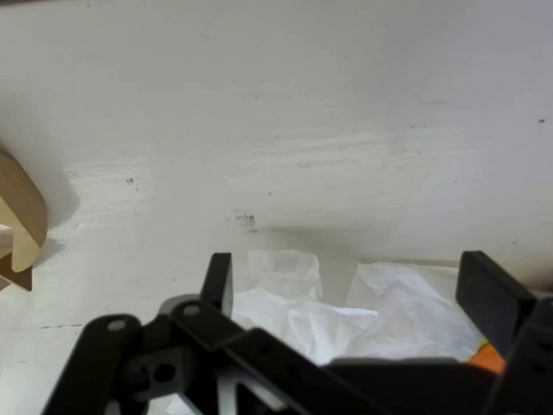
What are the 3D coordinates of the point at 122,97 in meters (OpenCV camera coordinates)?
(-0.069, -0.050, 0.190)

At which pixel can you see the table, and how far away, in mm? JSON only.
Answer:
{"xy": [299, 138], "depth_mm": 199}

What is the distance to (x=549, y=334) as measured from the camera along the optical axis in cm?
9.6

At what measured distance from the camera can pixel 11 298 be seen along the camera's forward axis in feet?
0.86

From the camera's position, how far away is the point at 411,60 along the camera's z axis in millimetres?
179

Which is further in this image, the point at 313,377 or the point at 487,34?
the point at 487,34

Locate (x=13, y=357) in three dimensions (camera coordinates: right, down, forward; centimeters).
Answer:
(-18.4, 10.5, 29.1)

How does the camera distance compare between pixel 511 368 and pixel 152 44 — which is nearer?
pixel 511 368

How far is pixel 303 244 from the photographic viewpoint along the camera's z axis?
23.1 cm

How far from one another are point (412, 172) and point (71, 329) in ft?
0.76

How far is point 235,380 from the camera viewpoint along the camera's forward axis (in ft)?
0.30

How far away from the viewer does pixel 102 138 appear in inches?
7.93

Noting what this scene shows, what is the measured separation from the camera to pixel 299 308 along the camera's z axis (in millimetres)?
226

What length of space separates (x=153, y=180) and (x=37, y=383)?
20.5cm

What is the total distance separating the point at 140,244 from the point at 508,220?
0.20m

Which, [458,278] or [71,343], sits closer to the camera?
[458,278]

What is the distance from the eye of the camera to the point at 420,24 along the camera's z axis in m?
0.17

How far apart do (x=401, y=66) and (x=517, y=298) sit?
104mm
